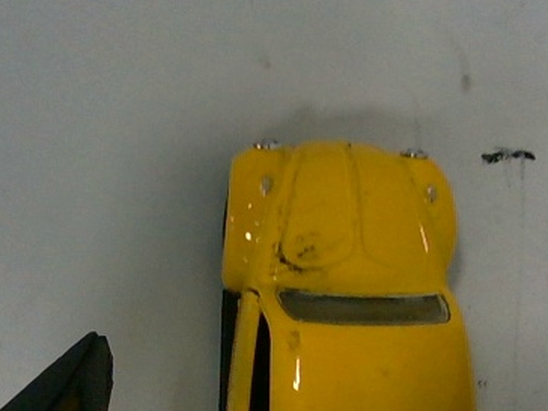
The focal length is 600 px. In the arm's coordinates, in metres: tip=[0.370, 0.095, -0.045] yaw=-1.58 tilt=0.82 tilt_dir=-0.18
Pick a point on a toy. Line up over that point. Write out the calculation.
Toy: at (347, 348)
Spot straight below the gripper: (326, 337)
Error right in the picture ~ 0.002 m
Error up in the picture ~ -0.002 m
Picture right, in the arm's axes = (cos(yaw), sin(yaw)) = (cos(-1.58), sin(-1.58)) = (-0.009, -1.000)
Picture up, in the arm's axes = (-sin(yaw), cos(yaw)) = (1.000, -0.009)
Move = error right * picture right + error up * picture up = 0.002 * (-0.009, -1.000) + (-0.002) * (1.000, -0.009) = (-0.002, -0.002) m
Goal = tip + move = (0.370, 0.095) + (-0.002, -0.002) = (0.368, 0.093) m
Distance to move = sqrt((-0.002)**2 + (-0.002)**2) = 0.003 m
Lined up already (within 0.02 m)? 0.003 < 0.02, so yes
